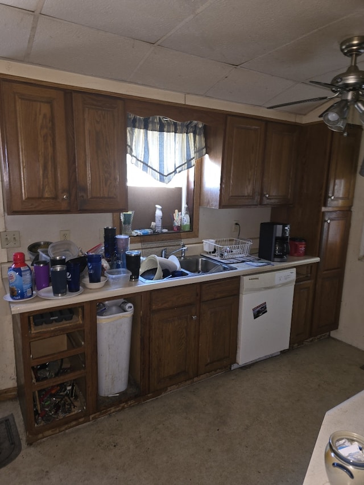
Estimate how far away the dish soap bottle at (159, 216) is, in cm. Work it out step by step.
Endpoints: (159, 205), (157, 231)
Actual size ~ 24.0 cm
Size in the image = sqrt((159 - 157)**2 + (231 - 205)**2) = 26 px
Focal length ~ 320 px
Depth = focal length * actual size / size in the image = 320 * 24.0 / 26 = 295.4 cm
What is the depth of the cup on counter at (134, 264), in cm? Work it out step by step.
Endpoints: (133, 250), (133, 281)
Actual size ~ 21.2 cm
Size in the image = 281 - 250 = 31 px
Depth = focal length * actual size / size in the image = 320 * 21.2 / 31 = 218.8 cm
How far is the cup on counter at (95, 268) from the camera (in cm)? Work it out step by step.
Endpoints: (94, 253), (95, 283)
Actual size ~ 18.6 cm
Size in the image = sqrt((95 - 94)**2 + (283 - 253)**2) = 30 px
Depth = focal length * actual size / size in the image = 320 * 18.6 / 30 = 198.4 cm
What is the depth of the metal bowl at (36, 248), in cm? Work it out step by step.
Endpoints: (29, 256), (51, 241)
Actual size ~ 18.3 cm
Size in the image = sqrt((51 - 29)**2 + (256 - 241)**2) = 27 px
Depth = focal length * actual size / size in the image = 320 * 18.3 / 27 = 216.9 cm
